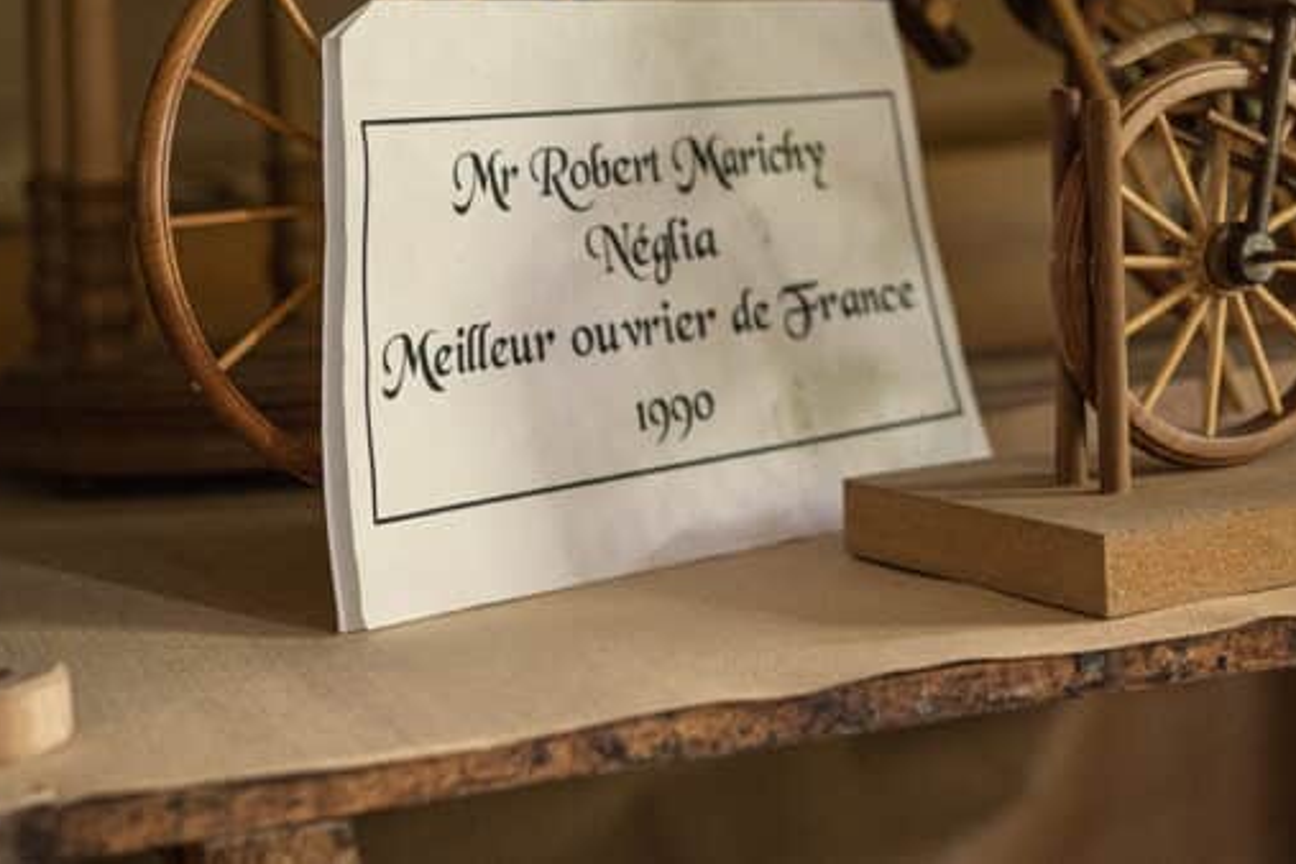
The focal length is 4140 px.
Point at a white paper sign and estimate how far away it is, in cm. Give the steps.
Position in the image: (617, 292)
Edge pixels: (323, 438), (916, 139)
Size in pixels = sqrt((916 - 323)**2 + (438 - 139)**2) = 664 px
True size ~ 11.1 cm
Depth = focal length * true size / size in pixels = 4140 * 11.1 / 664 = 69.2 cm
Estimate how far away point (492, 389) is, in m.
0.675
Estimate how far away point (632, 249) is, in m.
0.702
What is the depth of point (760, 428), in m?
0.716
